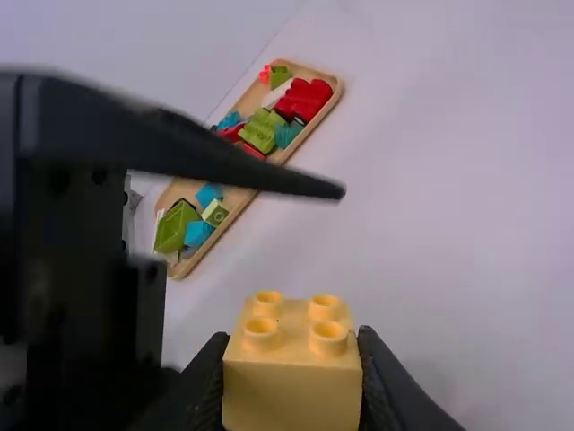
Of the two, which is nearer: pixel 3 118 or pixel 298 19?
pixel 3 118

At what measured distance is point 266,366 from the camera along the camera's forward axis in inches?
3.09

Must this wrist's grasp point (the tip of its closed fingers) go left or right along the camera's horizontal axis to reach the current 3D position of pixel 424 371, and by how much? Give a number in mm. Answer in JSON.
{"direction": "right", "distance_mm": 92}

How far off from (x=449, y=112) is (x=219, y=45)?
55.4 centimetres

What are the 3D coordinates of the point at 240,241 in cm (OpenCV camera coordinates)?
(-6.2, 2.8, 46.1)

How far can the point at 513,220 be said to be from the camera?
0.25m

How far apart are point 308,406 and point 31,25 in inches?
30.00

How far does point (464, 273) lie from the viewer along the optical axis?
252mm

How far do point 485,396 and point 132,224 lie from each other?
0.74 meters

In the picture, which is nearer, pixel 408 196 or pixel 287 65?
pixel 408 196

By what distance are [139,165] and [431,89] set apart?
35.7 centimetres

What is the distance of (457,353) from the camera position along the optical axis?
0.23 m

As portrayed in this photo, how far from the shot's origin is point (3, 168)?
8.5 cm

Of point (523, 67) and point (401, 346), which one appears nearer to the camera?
point (401, 346)

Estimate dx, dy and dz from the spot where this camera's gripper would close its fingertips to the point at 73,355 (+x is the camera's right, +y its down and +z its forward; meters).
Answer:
(-0.069, 0.008, 0.016)

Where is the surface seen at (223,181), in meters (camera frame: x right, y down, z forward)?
(-0.016, -0.009, 0.088)

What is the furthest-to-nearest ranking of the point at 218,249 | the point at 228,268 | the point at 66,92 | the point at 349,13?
1. the point at 349,13
2. the point at 218,249
3. the point at 228,268
4. the point at 66,92

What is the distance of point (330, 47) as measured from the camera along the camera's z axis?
1.845 ft

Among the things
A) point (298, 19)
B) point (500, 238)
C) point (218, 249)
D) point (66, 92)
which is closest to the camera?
point (66, 92)

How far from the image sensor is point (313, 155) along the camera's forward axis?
0.45 m

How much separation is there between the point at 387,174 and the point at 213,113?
0.54m

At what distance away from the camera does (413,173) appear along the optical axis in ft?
1.07

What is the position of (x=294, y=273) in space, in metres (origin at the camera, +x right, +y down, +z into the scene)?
(0.007, 0.056, 0.366)

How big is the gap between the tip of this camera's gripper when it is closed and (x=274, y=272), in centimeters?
29.3

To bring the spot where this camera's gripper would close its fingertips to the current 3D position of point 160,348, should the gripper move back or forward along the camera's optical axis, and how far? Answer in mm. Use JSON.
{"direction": "forward", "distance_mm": 60}

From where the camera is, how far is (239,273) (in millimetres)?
428

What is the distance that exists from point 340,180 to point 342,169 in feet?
0.05
